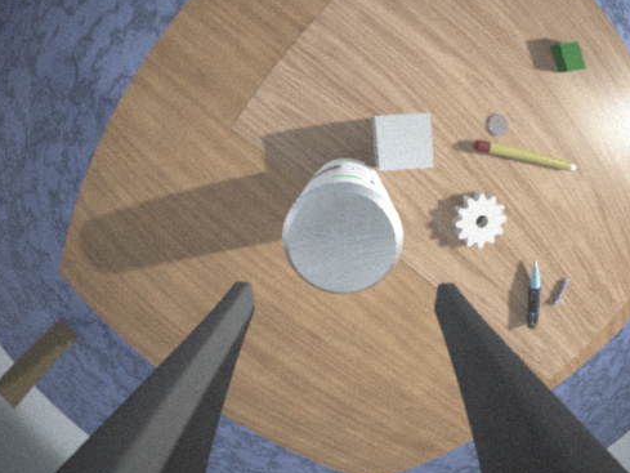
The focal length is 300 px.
How much distance lies between the marker at (534, 299) and the can at (343, 230), point to point?
[A] 10.8 inches
[B] 5.2 inches

[A]

Going by depth from the camera, is the block at (402, 141) the nearer one relative to the marker at (534, 299)?
[A] No
[B] Yes

[B]

which one closer to camera, the surface at (526, 282) or the coin at (497, 124)?
[A] the surface at (526, 282)
[B] the coin at (497, 124)

[B]

